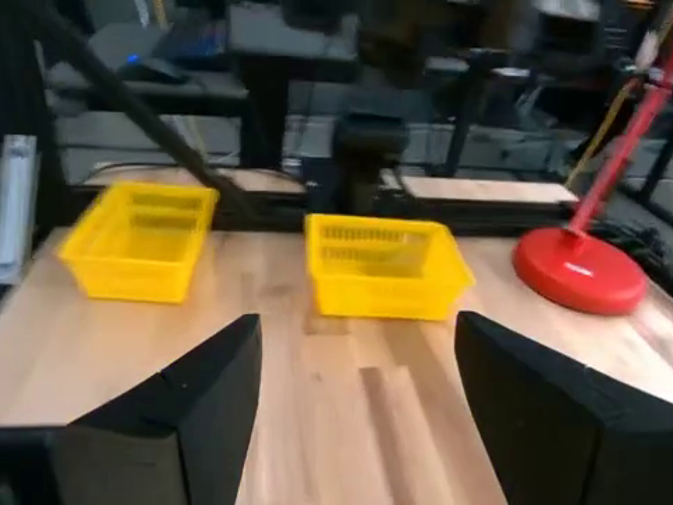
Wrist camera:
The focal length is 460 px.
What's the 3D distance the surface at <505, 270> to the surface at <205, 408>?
approximately 54.6 cm
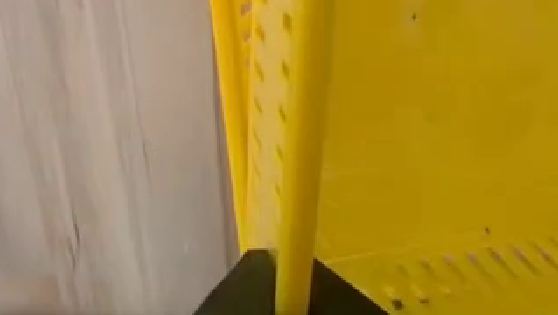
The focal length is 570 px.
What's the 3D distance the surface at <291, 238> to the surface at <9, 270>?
approximately 18.8 cm
